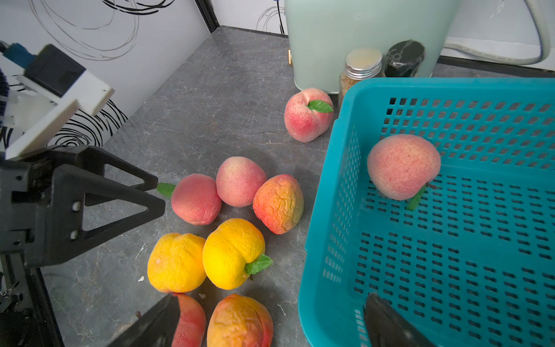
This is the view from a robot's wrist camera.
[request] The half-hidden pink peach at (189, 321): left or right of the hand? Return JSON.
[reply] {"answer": "left"}
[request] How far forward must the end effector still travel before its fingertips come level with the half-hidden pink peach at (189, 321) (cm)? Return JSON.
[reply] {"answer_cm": 6.3}
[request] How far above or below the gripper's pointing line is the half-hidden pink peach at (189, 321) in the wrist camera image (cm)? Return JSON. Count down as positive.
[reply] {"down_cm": 15.2}
